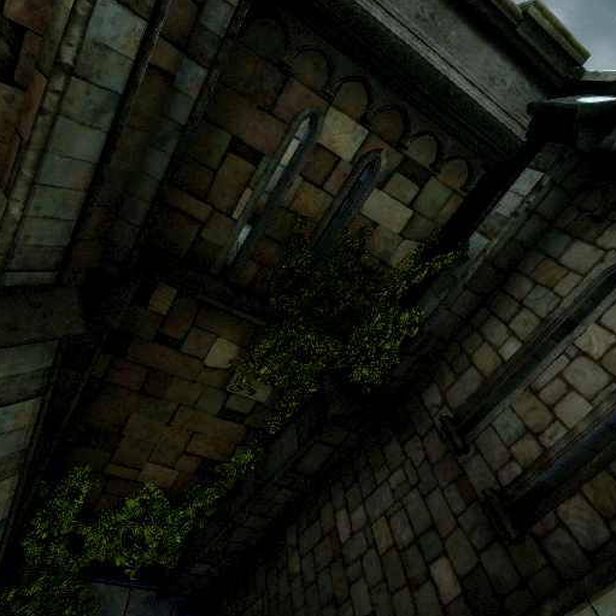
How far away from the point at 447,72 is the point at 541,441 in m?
3.96

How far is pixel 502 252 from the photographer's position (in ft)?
15.2

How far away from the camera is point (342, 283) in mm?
5444

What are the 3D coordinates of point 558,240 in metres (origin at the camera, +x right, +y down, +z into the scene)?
(2.86, -0.78, 4.40)

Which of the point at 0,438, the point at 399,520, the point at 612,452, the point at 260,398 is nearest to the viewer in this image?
the point at 612,452

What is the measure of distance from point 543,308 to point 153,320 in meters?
4.90

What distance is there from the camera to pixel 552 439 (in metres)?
3.68

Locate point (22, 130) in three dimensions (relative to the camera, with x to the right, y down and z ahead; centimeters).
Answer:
(-222, -138, 290)

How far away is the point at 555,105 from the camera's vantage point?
405cm

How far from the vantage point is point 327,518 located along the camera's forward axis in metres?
5.80

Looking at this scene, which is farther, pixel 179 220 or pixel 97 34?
pixel 179 220

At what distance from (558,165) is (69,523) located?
8754 mm

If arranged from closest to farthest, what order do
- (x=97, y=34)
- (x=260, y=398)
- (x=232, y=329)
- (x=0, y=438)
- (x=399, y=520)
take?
(x=97, y=34) → (x=0, y=438) → (x=399, y=520) → (x=232, y=329) → (x=260, y=398)

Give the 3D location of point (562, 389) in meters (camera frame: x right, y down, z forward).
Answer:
(2.42, 0.77, 3.76)

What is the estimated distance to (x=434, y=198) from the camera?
17.2 feet

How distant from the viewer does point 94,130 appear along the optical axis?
3.11m

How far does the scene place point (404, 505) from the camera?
15.8 ft

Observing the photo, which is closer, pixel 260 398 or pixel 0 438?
pixel 0 438

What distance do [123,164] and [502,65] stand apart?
14.5ft

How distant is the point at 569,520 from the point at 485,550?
2.93 feet

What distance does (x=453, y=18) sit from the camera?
408 centimetres

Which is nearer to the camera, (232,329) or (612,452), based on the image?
(612,452)

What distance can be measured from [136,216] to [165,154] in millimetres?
793
